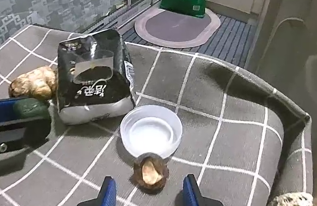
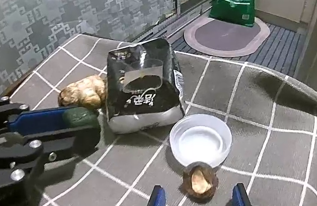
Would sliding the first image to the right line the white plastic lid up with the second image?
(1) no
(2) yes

2

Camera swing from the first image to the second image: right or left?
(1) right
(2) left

2

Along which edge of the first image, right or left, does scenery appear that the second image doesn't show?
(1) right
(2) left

1

